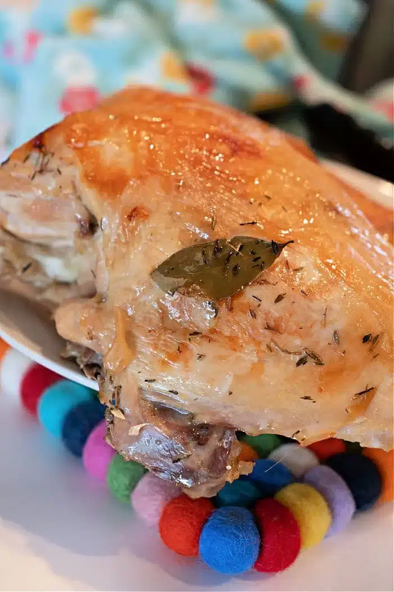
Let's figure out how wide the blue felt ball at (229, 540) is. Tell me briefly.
To fit around the blue felt ball at (229, 540), the fingers should spread 22mm.
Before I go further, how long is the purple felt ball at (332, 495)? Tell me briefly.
Taking its longest dimension, the purple felt ball at (332, 495) measures about 22mm.
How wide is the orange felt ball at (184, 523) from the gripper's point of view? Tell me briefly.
The real-world width of the orange felt ball at (184, 523) is close to 18mm.
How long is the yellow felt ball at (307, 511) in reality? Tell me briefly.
The span of the yellow felt ball at (307, 511) along its longest direction is 21mm.
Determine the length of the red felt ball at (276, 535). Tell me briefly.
The real-world length of the red felt ball at (276, 535) comes to approximately 23mm.
